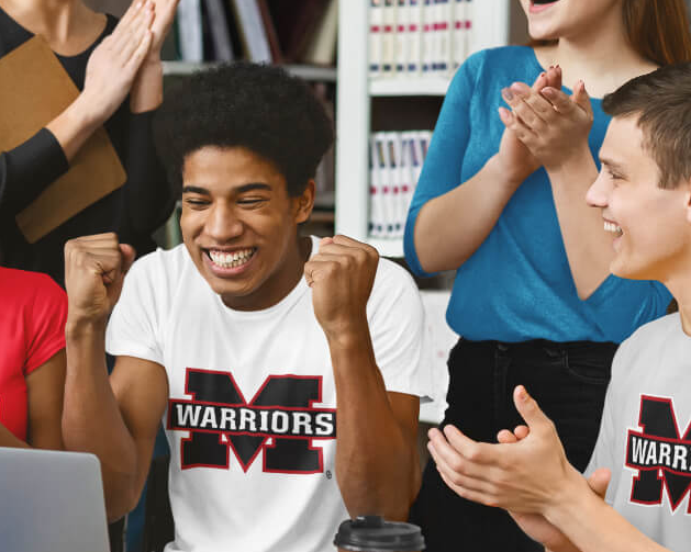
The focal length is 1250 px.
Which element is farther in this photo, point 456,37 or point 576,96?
point 456,37

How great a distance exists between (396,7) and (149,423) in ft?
4.21

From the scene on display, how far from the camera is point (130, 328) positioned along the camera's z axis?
72.6 inches

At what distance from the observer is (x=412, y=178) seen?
2.76 meters

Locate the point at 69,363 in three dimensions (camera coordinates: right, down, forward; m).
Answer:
(-0.38, 0.12, 1.72)

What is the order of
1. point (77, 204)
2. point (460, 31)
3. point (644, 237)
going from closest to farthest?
point (644, 237) < point (77, 204) < point (460, 31)

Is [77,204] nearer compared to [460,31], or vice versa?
[77,204]

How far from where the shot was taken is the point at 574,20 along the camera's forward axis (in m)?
1.89

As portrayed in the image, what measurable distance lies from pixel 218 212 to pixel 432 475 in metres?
0.58

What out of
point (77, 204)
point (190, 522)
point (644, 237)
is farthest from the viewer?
point (77, 204)

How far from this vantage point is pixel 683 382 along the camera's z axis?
151 centimetres

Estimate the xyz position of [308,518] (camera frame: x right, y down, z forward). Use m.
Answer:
(-0.05, 0.34, 1.77)

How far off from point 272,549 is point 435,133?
0.73 metres

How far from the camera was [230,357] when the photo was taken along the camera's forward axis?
5.96 ft

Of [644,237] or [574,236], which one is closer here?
[644,237]

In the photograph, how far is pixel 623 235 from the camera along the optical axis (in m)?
1.55

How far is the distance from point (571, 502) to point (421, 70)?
1.51 meters

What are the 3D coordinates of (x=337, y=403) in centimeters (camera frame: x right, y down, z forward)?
(-1, 17, 169)

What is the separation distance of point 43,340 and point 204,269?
0.28 meters

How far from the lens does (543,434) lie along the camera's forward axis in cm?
132

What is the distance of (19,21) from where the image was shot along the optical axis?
2.20 m

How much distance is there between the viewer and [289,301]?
1.85 meters

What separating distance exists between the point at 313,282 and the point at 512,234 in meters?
0.46
